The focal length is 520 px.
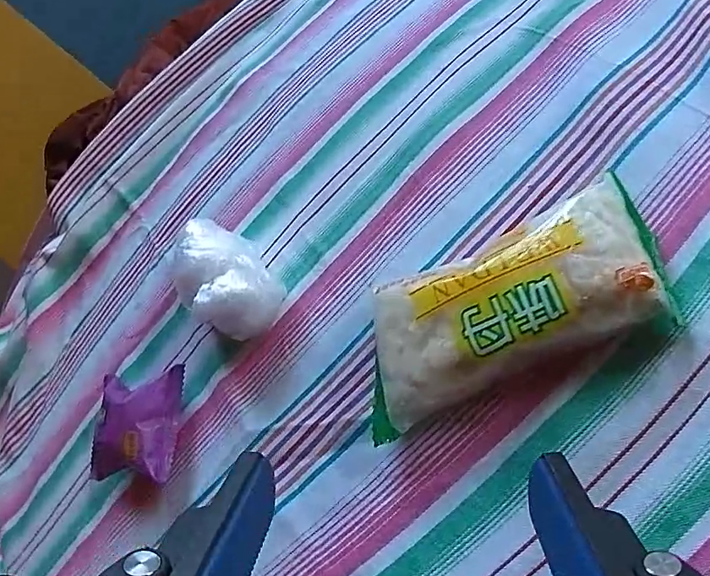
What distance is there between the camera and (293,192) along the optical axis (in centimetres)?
26.2

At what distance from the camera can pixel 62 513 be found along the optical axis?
268mm

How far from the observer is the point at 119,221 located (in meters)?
0.352

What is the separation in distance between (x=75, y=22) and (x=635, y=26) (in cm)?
81.2

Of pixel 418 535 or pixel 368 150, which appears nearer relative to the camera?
pixel 418 535

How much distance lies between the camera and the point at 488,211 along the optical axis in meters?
0.196

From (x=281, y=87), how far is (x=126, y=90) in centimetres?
29.7

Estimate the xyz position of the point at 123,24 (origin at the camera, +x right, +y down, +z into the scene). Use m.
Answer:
(-0.381, -0.430, 0.707)

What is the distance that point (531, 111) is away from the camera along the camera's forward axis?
206 mm

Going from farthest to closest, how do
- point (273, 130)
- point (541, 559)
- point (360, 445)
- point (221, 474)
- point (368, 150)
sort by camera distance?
1. point (273, 130)
2. point (368, 150)
3. point (221, 474)
4. point (360, 445)
5. point (541, 559)

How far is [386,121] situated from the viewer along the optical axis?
0.814ft

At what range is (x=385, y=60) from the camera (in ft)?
0.891

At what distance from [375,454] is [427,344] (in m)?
0.048

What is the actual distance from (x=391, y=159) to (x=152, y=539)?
0.708 ft

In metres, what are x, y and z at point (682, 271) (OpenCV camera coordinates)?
(0.105, -0.007, 0.144)

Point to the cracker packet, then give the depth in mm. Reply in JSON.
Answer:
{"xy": [521, 316], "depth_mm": 145}

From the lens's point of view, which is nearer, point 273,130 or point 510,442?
point 510,442

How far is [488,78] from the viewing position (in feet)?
0.740
